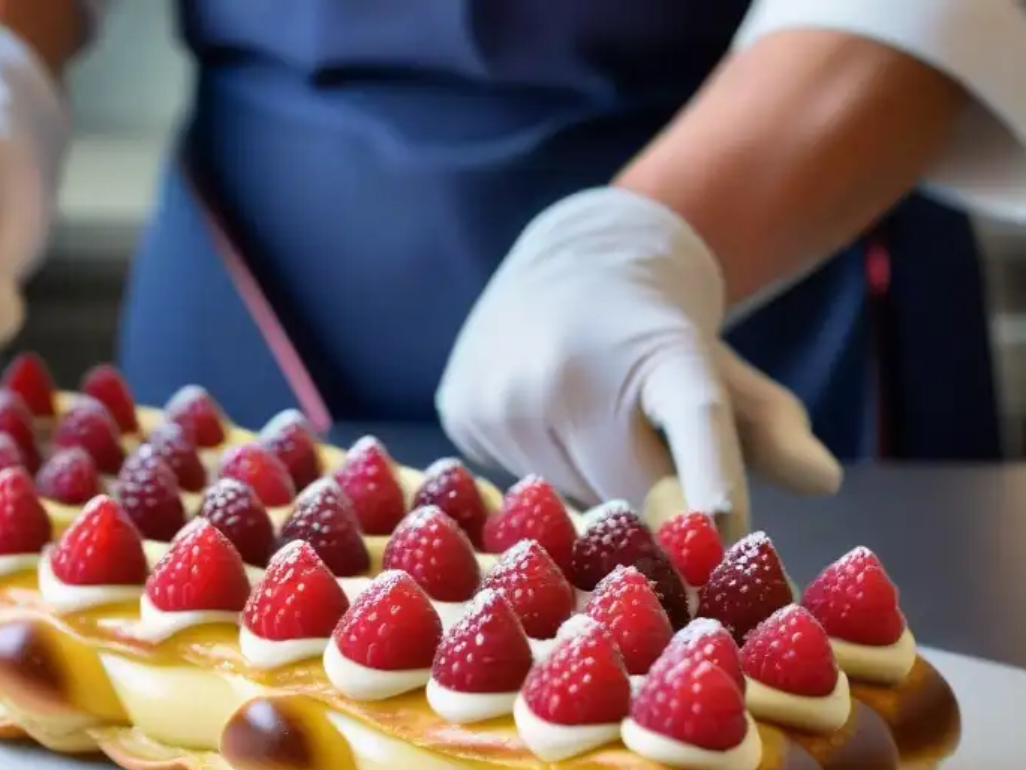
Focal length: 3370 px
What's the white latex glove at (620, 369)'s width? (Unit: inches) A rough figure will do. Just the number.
3

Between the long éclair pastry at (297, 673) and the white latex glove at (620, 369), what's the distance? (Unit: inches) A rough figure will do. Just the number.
7

